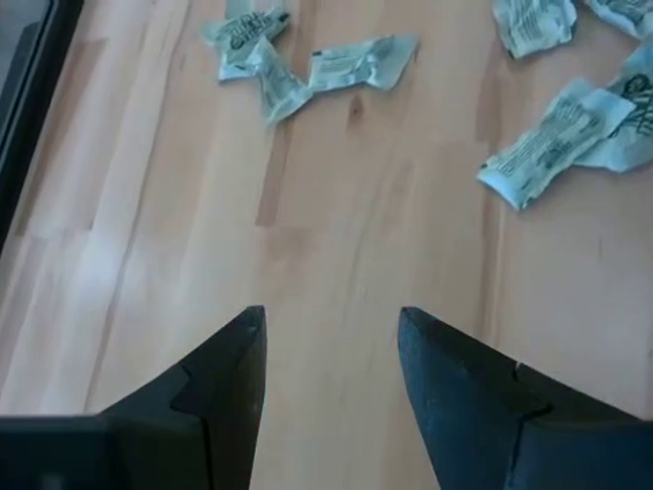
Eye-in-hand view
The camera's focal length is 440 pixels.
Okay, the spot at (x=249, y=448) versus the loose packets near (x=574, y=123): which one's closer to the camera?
the spot at (x=249, y=448)

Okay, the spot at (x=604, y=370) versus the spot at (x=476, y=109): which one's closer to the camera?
the spot at (x=604, y=370)

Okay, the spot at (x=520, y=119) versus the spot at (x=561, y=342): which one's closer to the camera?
the spot at (x=561, y=342)

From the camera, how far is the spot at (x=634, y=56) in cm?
18.0 cm

